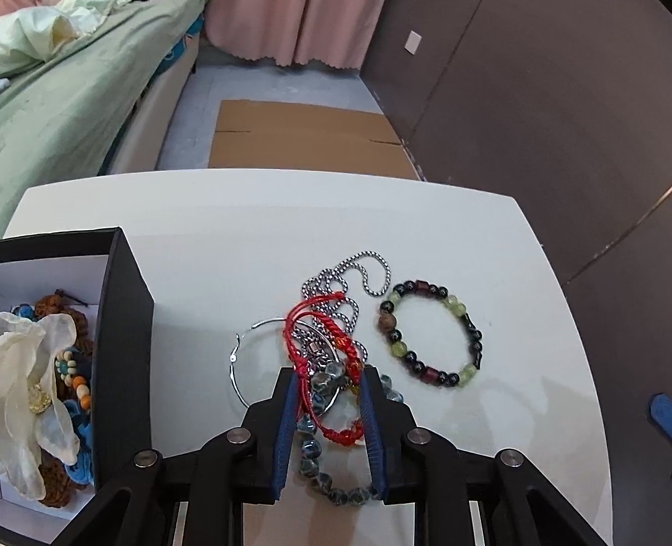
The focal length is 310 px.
Q1. What is the true 3D distance from the black box at (122, 329) to the bench at (233, 239)?
[A] 39.7 centimeters
[B] 9.0 centimeters
[C] 18.9 centimeters
[D] 83.2 centimeters
A1. B

Q2. Which would the camera see as farther away: the bench at (233, 239) or the surface at (277, 516)?
[A] the bench at (233, 239)
[B] the surface at (277, 516)
A2. A

Q3. At what distance from the camera does the black box at (122, 329) appear?
[A] 18.3 centimeters
[B] 4.3 centimeters
[C] 8.9 centimeters
A3. C

Q4. please estimate depth for the grey floor at (284, 87)
[A] 117.9 centimeters
[B] 949.2 centimeters
[C] 473.6 centimeters
[D] 236.3 centimeters
A4. A

Q5. How far off is the surface at (351, 45) from whoever took this picture?
[A] 68.8 centimeters
[B] 121.2 centimeters
A5. B

Q6. Depth reading at the surface at (439, 256)?
[A] 37.6 centimeters
[B] 20.2 centimeters
A6. B

